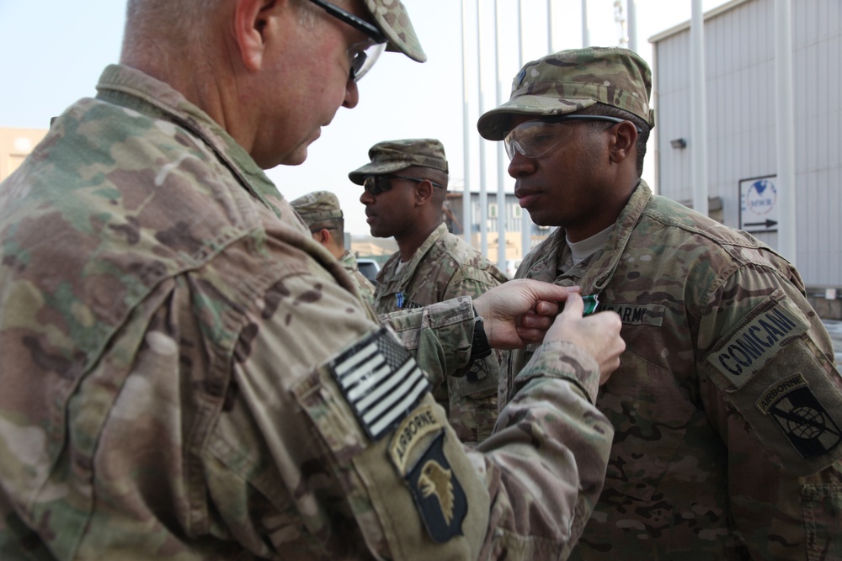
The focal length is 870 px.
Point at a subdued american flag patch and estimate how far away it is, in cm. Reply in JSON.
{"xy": [379, 382], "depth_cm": 62.9}
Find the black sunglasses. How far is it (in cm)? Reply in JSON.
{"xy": [386, 182], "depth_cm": 168.9}
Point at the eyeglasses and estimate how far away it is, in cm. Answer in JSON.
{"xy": [546, 134], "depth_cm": 100.7}
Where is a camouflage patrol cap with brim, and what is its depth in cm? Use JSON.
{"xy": [574, 87], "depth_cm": 99.7}
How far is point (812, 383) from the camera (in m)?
0.84
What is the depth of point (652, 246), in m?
0.94
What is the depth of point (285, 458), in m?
0.61
